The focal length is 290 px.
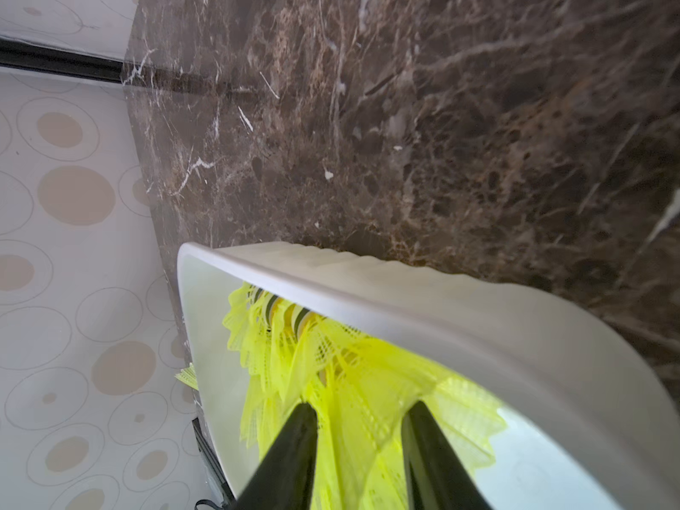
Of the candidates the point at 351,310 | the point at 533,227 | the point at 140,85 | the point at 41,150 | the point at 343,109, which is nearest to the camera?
the point at 351,310

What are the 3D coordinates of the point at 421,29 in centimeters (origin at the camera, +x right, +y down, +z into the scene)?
(3.1, -8.0, 10.5)

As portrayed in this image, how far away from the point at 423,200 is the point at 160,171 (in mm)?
476

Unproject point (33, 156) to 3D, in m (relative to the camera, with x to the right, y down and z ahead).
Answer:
(-0.537, -0.162, 0.541)

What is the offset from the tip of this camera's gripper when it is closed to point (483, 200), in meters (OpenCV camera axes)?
(0.045, -0.069, 0.005)

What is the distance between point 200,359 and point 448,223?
192mm

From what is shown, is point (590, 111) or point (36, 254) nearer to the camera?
point (590, 111)

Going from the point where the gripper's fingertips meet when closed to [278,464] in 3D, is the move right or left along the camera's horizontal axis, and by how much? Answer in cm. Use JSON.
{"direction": "left", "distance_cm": 2.2}

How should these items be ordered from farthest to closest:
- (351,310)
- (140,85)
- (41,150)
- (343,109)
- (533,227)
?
(41,150) > (140,85) > (343,109) > (533,227) > (351,310)

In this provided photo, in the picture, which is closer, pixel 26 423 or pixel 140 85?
pixel 140 85

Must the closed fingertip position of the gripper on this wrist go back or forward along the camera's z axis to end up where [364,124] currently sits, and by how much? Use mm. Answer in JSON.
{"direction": "forward", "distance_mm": 40}

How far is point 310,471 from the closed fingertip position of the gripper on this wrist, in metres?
0.02

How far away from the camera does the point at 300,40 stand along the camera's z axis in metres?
0.16

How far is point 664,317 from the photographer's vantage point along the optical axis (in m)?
0.07

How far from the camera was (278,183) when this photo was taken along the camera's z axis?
205mm

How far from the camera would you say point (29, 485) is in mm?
562

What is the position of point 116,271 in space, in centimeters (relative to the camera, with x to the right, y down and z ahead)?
(-45.6, 3.1, 62.1)

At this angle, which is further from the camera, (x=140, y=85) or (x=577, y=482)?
(x=140, y=85)

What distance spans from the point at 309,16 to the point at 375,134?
74mm

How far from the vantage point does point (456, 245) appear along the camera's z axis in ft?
0.37

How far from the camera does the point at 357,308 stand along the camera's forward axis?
6.3cm

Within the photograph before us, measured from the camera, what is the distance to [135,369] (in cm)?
65.1

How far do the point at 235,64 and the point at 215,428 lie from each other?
0.828ft

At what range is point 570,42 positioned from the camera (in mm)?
74

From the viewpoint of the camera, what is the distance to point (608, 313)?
0.259 feet

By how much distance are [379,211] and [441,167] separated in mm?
38

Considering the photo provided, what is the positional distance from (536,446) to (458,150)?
4.16 inches
